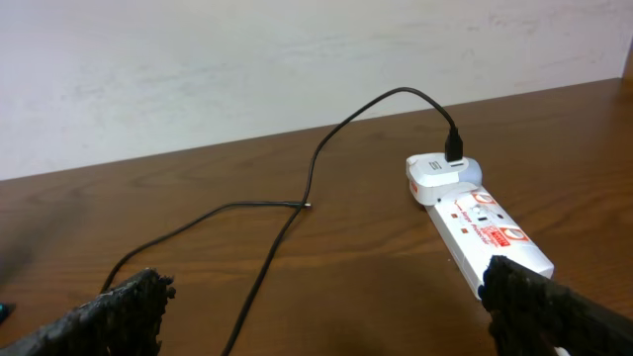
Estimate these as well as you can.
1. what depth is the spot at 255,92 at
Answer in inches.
Its depth is about 22.4 in.
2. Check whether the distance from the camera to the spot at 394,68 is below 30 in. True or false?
true
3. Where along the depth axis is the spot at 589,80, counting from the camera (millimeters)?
The camera is 577 mm from the spot at 589,80.
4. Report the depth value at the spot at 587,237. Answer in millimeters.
That's 295 mm.
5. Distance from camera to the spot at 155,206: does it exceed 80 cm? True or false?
false
